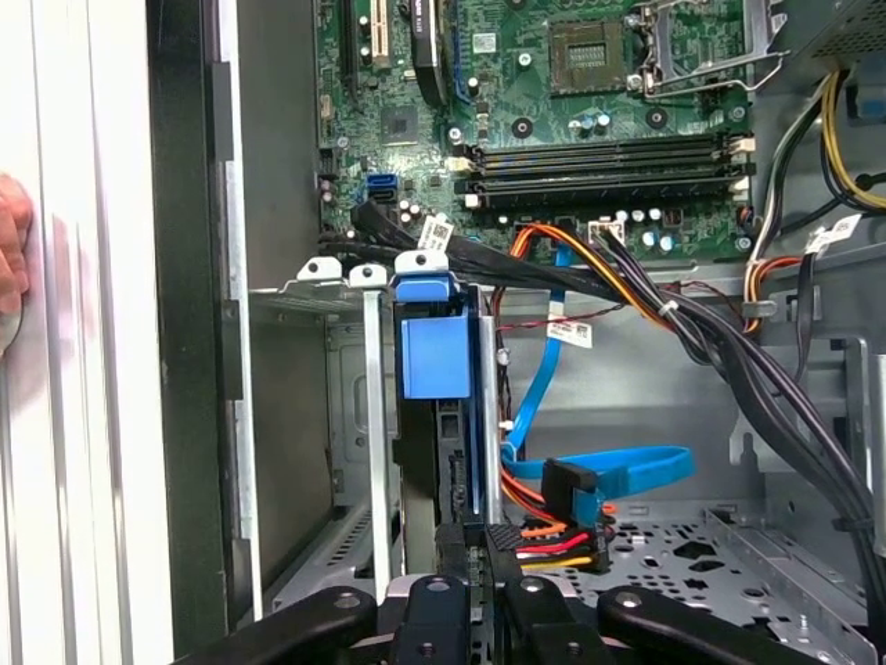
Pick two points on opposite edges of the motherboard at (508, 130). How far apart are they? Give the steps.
Actual size ≈ 24.3 cm
Endpoints: (319, 130), (748, 130)
Size in the image = 748 − 319 = 429 px
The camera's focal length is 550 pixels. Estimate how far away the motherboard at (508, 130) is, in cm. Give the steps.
Distance = focal length × actual size ÷ size in the image = 550 × 24.3 ÷ 429 = 31.2 cm
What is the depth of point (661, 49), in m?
0.302
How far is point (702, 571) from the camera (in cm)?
25.1
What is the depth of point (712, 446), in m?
0.321
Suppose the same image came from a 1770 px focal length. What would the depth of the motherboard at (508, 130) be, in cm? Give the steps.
Distance = focal length × actual size ÷ size in the image = 1770 × 24.3 ÷ 429 = 100.3 cm
